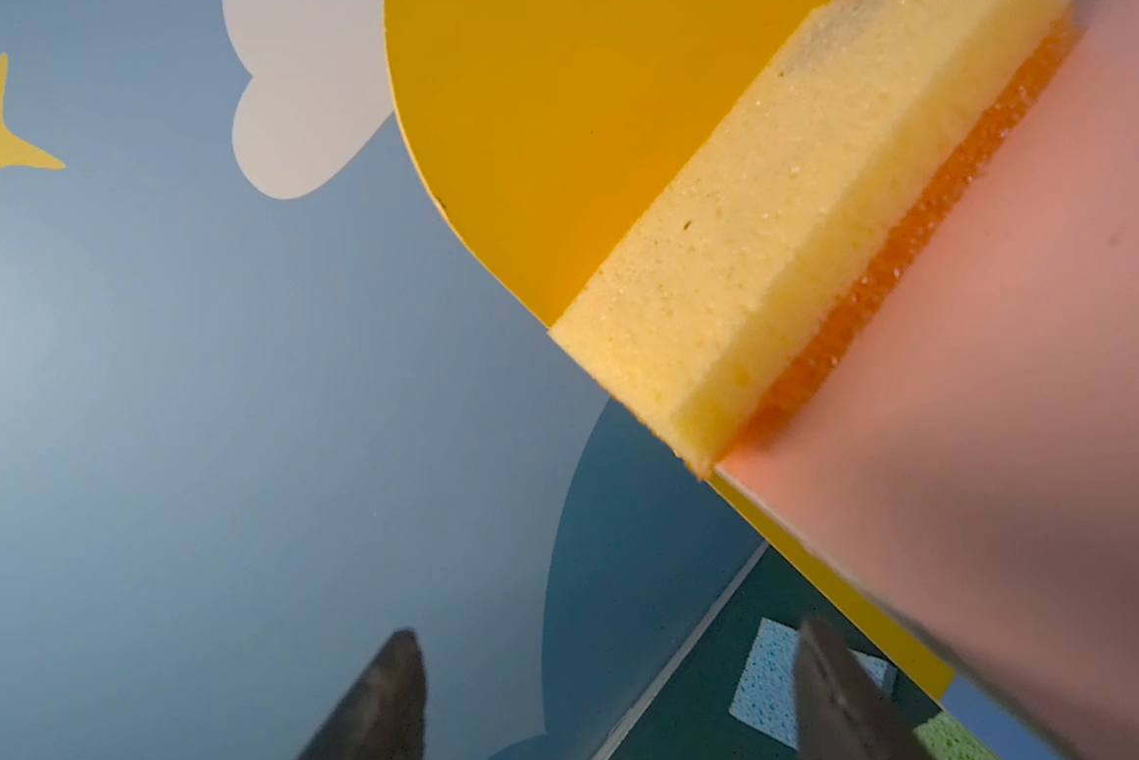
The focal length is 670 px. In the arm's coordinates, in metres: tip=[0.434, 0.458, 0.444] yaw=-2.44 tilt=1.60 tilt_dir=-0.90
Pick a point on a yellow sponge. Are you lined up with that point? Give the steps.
Yellow sponge: pixel (704, 305)
Spot straight below the gripper: (661, 724)
Offset right in the picture: about 0.034 m
Offset up in the picture: about 0.056 m
Picture right, in the arm's axes = (cos(yaw), sin(yaw)) = (cos(-2.44), sin(-2.44)) = (-0.764, -0.645)
Picture up, in the arm's axes = (-sin(yaw), cos(yaw)) = (0.645, -0.764)
Move = offset right * picture right + offset up * picture up = 0.034 * (-0.764, -0.645) + 0.056 * (0.645, -0.764) = (0.010, -0.065) m
Target = tip + move = (0.434, 0.458) + (0.010, -0.065) = (0.444, 0.393) m
Distance to move = sqrt(0.010^2 + (-0.065)^2) = 0.066 m
Lined up (within 0.02 m)? 0.066 >= 0.02, so no
